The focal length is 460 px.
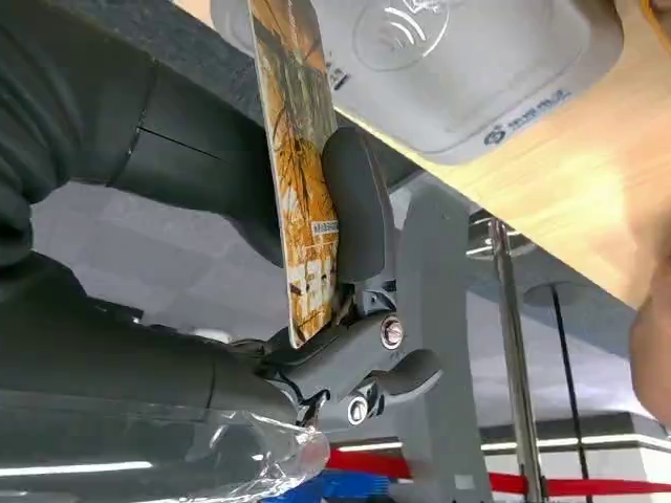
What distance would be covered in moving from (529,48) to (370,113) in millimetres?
59

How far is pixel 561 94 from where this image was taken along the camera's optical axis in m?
0.164

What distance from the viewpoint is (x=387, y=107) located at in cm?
17.0

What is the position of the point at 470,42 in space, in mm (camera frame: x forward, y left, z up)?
(151, -45, 70)

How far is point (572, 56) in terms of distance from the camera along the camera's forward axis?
0.153 m

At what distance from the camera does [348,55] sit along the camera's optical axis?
156mm

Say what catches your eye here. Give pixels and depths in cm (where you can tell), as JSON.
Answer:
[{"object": "card", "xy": [301, 169]}, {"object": "sensor", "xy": [458, 63], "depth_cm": 15.6}]

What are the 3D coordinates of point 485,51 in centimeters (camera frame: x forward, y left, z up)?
(15.3, -5.1, 6.8)

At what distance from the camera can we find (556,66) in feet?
0.511

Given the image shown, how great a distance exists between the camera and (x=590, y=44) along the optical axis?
15.0 centimetres

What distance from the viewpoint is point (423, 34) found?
15.0 centimetres

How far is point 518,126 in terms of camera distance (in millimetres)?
175

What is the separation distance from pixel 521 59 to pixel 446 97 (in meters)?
0.028
